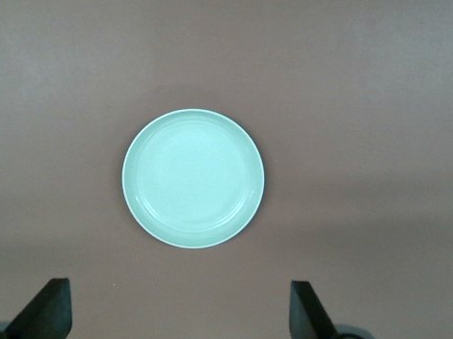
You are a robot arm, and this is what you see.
- In 3D, how far are the fingertips from the green plate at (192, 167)? Don't use digits.
- thirty-eight centimetres
